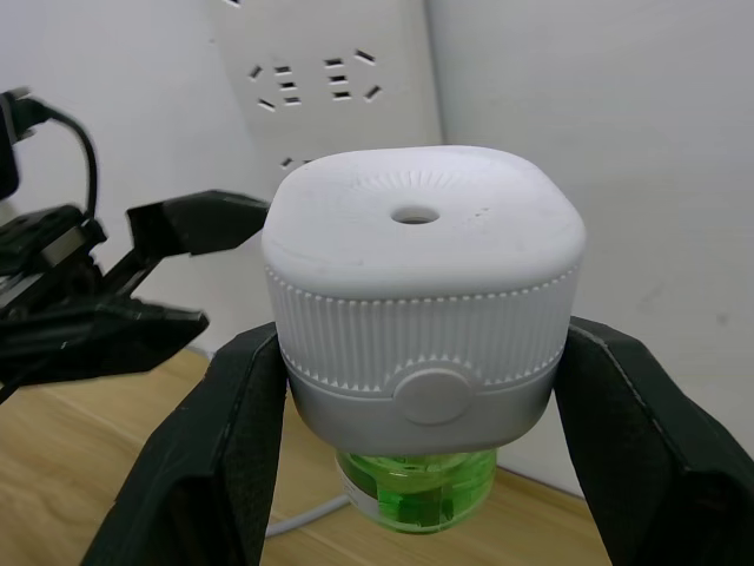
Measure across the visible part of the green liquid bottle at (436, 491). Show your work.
Actual size ≈ 3.5 cm
Edges: (346, 493), (489, 490)
Size in the image = √((489 − 346)² + (493 − 490)²) = 143 px
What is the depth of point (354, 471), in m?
0.098
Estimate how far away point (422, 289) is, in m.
0.066
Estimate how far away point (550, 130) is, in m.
0.186
